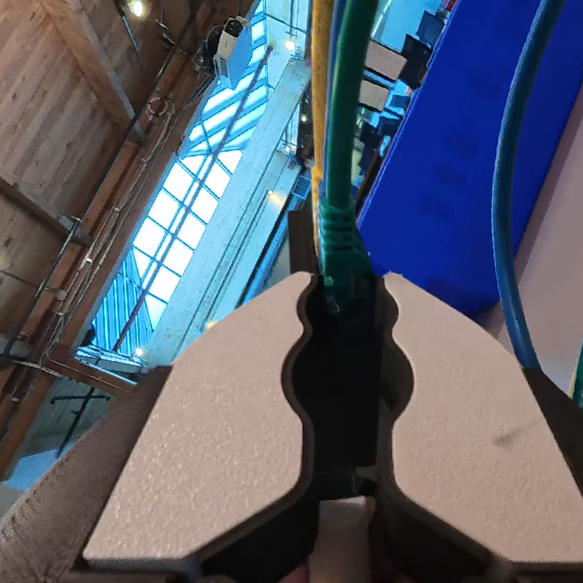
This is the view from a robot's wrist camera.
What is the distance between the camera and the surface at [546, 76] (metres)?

0.340 metres or so.

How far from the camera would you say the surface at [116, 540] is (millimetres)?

68 millimetres, roughly.

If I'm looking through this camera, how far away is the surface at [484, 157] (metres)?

About 0.328 metres.

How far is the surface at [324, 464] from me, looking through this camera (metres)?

I'd say 0.147 metres.

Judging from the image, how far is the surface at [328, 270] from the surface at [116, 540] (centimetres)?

Roughly 7.5 centimetres.

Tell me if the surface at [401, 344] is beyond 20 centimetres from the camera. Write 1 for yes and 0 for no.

0

